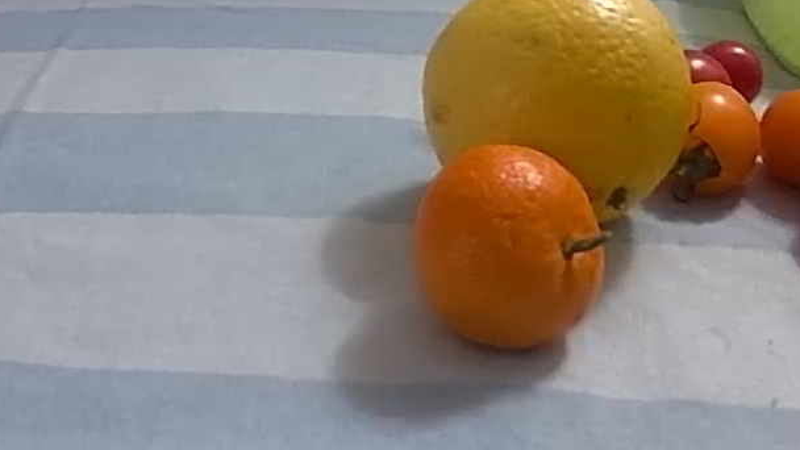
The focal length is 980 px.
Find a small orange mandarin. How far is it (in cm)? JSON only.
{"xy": [509, 246], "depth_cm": 19.0}
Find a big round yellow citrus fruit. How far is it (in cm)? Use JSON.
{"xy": [557, 86], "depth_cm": 20.8}
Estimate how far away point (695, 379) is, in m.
0.201
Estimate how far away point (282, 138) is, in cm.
29.0
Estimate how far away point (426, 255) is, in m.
0.199
